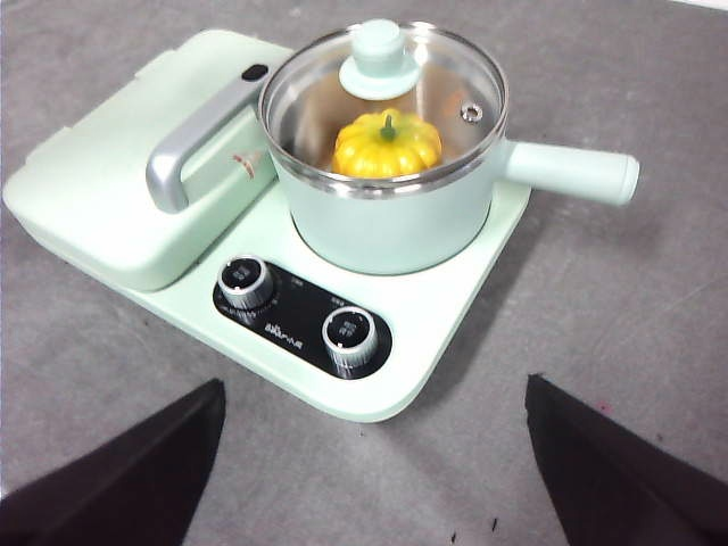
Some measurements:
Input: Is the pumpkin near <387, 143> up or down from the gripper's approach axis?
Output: It's up.
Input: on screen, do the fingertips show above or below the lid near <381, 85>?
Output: In the 2D image, the fingertips are below the lid near <381, 85>.
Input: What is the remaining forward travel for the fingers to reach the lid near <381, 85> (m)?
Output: Approx. 0.217 metres.
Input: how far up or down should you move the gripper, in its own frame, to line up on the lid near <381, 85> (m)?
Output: Move the gripper 0.065 metres up.
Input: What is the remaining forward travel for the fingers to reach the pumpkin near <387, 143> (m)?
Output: Approx. 0.259 metres.
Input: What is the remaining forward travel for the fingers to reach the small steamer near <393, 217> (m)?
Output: Approx. 0.192 metres.
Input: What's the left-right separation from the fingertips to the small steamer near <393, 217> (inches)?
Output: Looks like 0.4 inches right.
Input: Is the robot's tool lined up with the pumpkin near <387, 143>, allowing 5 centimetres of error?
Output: Yes
